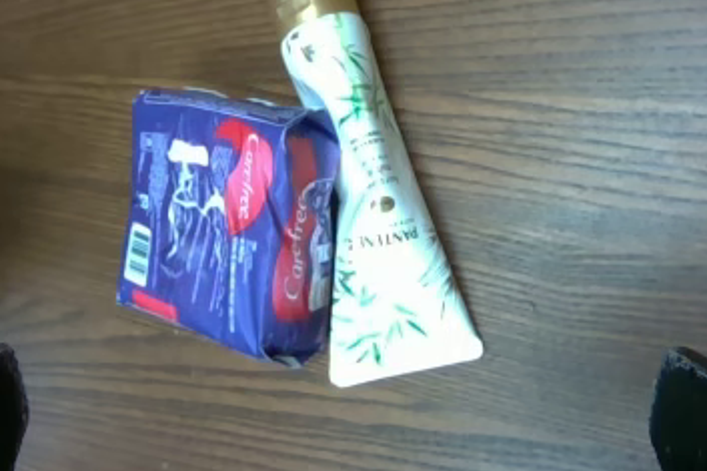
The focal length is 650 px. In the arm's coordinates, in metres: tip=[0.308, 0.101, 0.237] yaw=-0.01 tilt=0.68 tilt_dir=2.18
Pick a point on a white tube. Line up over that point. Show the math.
White tube: at (405, 333)
Going straight down, the gripper lands at: (551, 265)
Error right in the picture ≈ -0.066 m
Error up in the picture ≈ -0.034 m
Picture right, in the arm's axes = (cos(yaw), sin(yaw)) = (cos(-0.01), sin(-0.01)) = (1.000, -0.010)
Picture up, in the arm's axes = (-sin(yaw), cos(yaw)) = (0.010, 1.000)
Move = error right × picture right + error up × picture up = -0.066 × (1.000, -0.010) + (-0.034) × (0.010, 1.000) = (-0.066, -0.033) m
Goal = tip + move = (0.308, 0.101) + (-0.066, -0.033) = (0.242, 0.068) m
Length of the move = √((-0.066)² + (-0.033)²) = 0.074 m
Already lined up (within 0.02 m)? 0.074 ≥ 0.02, so no
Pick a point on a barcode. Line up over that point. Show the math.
Barcode: at (137, 237)
Going straight down, the gripper lands at: (551, 265)
Error right in the picture ≈ -0.214 m
Error up in the picture ≈ 0.011 m
Picture right, in the arm's axes = (cos(yaw), sin(yaw)) = (cos(-0.01), sin(-0.01)) = (1.000, -0.010)
Picture up, in the arm's axes = (-sin(yaw), cos(yaw)) = (0.010, 1.000)
Move = error right × picture right + error up × picture up = -0.214 × (1.000, -0.010) + 0.011 × (0.010, 1.000) = (-0.214, 0.013) m
Goal = tip + move = (0.308, 0.101) + (-0.214, 0.013) = (0.094, 0.114) m
Length of the move = √((-0.214)² + 0.013²) = 0.214 m
Already lined up (within 0.02 m)? 0.214 ≥ 0.02, so no
